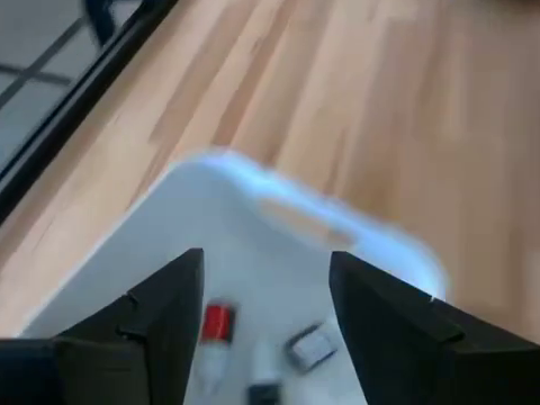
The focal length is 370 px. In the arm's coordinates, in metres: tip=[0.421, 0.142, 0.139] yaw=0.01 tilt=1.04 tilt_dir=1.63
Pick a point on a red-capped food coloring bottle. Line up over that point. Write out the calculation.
Red-capped food coloring bottle: pixel (219, 315)
Going straight down, the gripper lands at: (278, 376)
Gap right in the image ≈ -0.031 m
Gap up in the image ≈ 0.029 m
Image right, in the arm's axes = (cos(yaw), sin(yaw)) = (cos(0.01), sin(0.01)) = (1.000, 0.010)
Image up, in the arm's axes = (-sin(yaw), cos(yaw)) = (-0.010, 1.000)
Move = gap right × image right + gap up × image up = -0.031 × (1.000, 0.010) + 0.029 × (-0.010, 1.000) = (-0.031, 0.029) m
New position = tip + move = (0.421, 0.142) + (-0.031, 0.029) = (0.390, 0.171) m
Distance to move = √((-0.031)² + 0.029²) = 0.042 m
Already lined up (within 0.02 m)? 0.042 ≥ 0.02, so no
